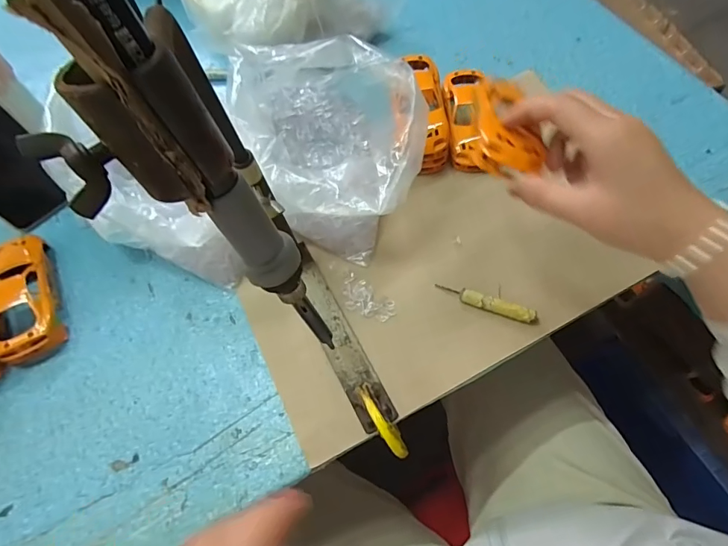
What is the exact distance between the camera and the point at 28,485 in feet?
1.13

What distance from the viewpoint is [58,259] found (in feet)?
1.45

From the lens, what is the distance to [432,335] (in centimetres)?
37.1

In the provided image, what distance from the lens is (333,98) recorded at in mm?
494

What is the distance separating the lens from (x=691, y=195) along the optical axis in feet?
0.81

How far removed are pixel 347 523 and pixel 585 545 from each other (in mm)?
229

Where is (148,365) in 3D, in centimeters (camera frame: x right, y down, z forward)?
(-18.3, 8.0, 38.1)

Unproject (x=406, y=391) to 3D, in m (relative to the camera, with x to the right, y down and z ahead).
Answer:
(0.036, 0.097, 0.351)

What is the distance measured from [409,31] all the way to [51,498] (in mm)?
609

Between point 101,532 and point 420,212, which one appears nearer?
point 101,532

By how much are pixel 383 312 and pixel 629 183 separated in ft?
0.70

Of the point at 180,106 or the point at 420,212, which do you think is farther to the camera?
the point at 420,212

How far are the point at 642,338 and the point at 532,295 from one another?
1.405 ft

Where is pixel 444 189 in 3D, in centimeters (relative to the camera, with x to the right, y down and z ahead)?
(8.3, -8.5, 43.6)

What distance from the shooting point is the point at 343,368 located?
1.188ft

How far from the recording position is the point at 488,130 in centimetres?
30.0

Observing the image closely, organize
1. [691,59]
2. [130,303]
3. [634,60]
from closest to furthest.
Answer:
[130,303] → [634,60] → [691,59]

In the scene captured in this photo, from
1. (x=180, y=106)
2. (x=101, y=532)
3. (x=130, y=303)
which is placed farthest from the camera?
(x=130, y=303)

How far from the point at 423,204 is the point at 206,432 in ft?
0.92

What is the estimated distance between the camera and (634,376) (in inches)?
27.10

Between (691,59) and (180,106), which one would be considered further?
(691,59)

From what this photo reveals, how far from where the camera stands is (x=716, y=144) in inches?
17.18

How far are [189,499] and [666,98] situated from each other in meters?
0.61
